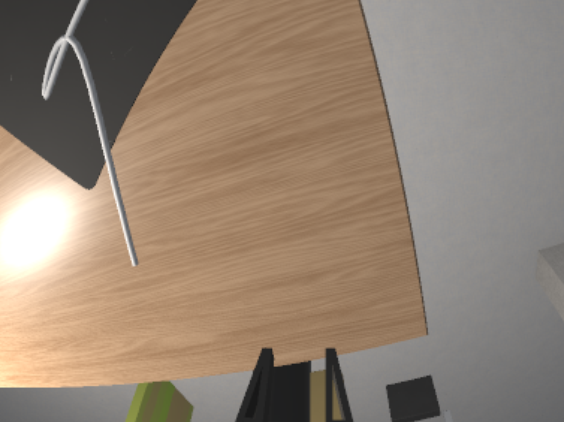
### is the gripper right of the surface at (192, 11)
Yes.

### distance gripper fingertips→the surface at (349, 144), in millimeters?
186 millimeters.

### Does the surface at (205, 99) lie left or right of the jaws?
Left.

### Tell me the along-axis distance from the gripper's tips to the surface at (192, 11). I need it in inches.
7.4 inches.

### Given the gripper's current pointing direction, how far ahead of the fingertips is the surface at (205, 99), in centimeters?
18.3 centimeters.

